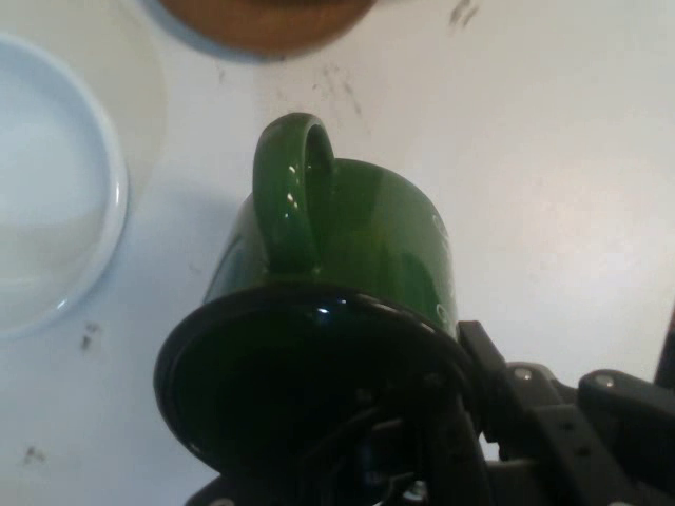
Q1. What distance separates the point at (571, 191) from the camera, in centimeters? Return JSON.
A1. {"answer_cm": 32.8}

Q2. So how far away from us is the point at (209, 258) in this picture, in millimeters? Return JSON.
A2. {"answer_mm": 330}

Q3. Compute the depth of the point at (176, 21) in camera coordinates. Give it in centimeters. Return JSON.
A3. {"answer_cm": 33.1}

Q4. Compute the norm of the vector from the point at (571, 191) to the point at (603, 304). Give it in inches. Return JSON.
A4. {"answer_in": 2.4}

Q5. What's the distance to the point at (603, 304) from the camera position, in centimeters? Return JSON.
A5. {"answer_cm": 32.9}

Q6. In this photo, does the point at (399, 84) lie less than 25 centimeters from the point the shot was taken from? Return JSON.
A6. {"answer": false}

